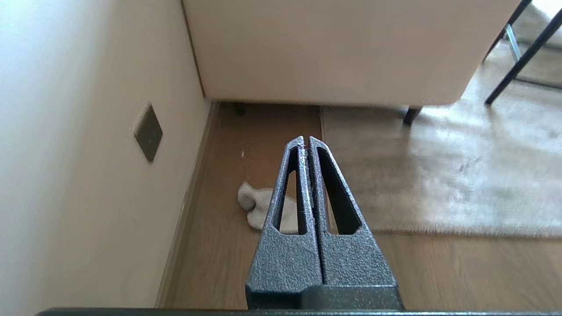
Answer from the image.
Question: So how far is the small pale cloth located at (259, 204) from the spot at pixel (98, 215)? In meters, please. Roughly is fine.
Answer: About 0.44 m.

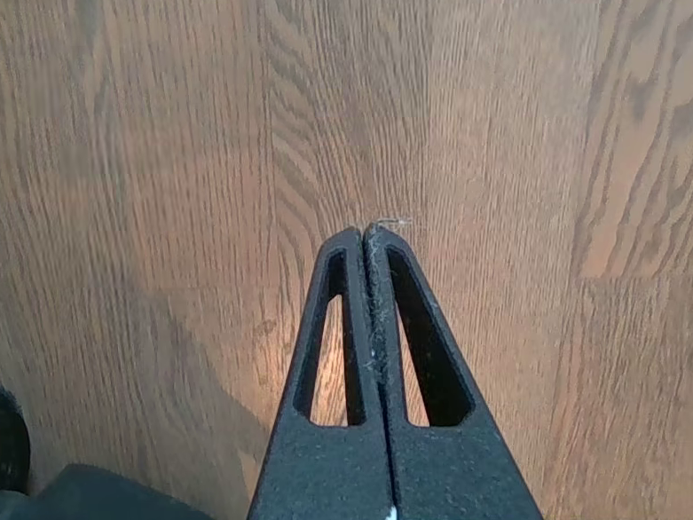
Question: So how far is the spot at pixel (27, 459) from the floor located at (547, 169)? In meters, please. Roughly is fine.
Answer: About 0.54 m.

